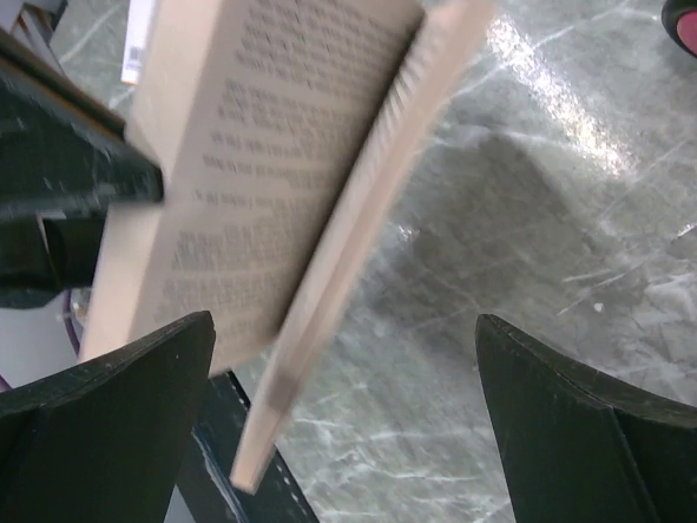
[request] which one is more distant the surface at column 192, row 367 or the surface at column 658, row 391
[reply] surface at column 658, row 391
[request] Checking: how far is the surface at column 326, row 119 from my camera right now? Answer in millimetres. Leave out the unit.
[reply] 170
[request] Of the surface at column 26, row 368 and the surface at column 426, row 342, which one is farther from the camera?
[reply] surface at column 26, row 368
